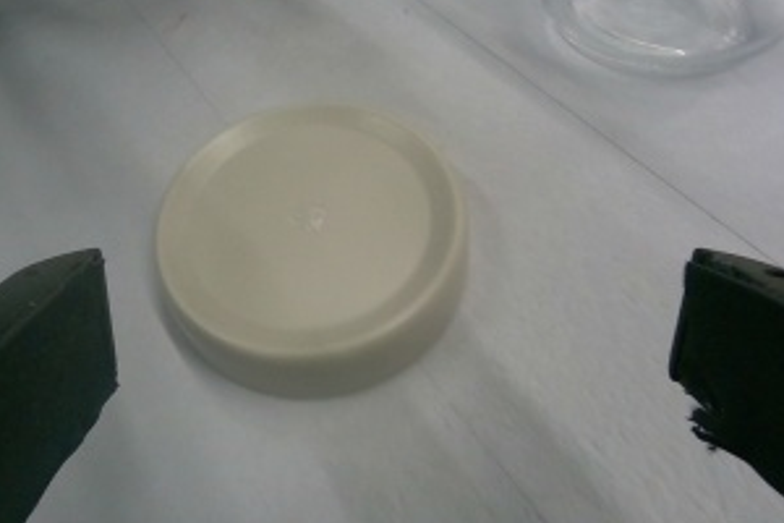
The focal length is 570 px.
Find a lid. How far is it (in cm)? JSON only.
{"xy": [309, 241], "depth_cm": 14.3}
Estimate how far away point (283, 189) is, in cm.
15.3
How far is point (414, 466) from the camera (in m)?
0.131
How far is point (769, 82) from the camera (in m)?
0.183
